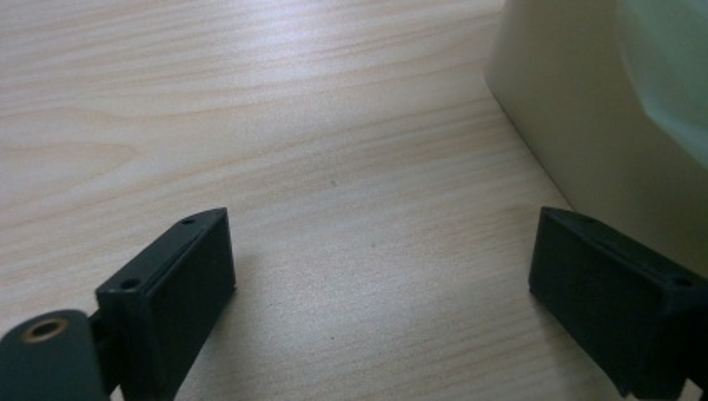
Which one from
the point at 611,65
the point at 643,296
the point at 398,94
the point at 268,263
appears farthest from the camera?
the point at 398,94

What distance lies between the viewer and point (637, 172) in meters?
0.089

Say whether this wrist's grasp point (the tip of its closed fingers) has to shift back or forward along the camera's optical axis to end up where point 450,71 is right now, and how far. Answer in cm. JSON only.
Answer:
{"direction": "forward", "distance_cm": 3.0}

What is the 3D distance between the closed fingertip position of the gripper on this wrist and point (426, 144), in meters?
0.034

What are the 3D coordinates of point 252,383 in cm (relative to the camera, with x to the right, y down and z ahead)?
(-2.6, 4.6, 9.2)

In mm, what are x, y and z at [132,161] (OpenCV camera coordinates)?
(-75, -13, 122)

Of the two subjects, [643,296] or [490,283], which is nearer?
[643,296]

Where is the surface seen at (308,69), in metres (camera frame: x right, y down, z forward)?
(-0.018, -0.052, 0.144)

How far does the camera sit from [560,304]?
0.082 meters

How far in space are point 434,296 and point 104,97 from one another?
136 mm

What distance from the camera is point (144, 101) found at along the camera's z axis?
0.134 meters

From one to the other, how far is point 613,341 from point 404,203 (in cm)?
6.4

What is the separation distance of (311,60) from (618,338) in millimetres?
132

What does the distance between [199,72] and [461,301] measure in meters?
0.127

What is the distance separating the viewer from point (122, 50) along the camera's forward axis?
0.476 feet

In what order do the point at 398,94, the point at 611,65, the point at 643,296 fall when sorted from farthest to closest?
the point at 398,94
the point at 611,65
the point at 643,296

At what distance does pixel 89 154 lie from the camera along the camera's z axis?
0.124 meters

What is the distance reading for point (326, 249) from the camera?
0.108m

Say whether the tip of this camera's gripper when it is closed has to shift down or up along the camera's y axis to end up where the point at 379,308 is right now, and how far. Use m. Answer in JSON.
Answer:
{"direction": "down", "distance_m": 0.022}

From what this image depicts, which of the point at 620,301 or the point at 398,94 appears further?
the point at 398,94

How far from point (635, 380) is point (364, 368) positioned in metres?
0.057

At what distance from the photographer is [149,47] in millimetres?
147

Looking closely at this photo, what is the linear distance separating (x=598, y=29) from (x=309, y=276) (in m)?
0.097

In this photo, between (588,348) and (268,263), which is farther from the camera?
(268,263)

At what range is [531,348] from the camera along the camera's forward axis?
0.096 m

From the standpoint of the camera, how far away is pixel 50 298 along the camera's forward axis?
101mm

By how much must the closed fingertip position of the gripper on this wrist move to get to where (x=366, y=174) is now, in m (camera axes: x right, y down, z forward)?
(-0.005, -0.016, 0.007)
